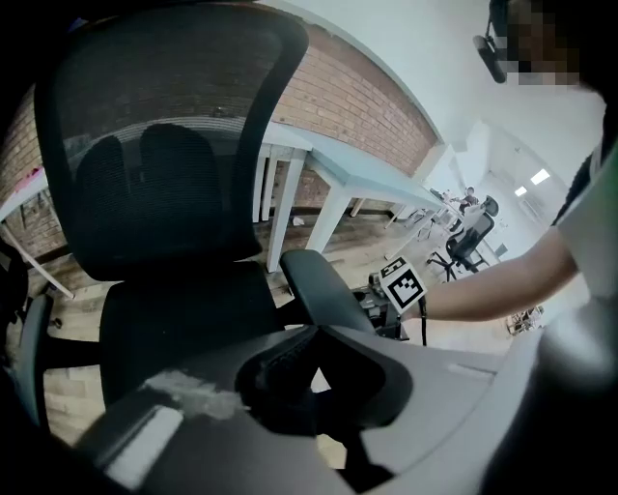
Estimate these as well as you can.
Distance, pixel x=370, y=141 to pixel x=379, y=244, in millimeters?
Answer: 1071 mm
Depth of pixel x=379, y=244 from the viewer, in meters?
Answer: 1.600 m
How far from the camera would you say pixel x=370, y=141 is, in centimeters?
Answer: 106.6 cm
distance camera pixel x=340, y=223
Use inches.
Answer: 61.2 in
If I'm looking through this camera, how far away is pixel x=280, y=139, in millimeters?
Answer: 349 mm
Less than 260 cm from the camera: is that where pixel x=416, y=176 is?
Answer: Yes
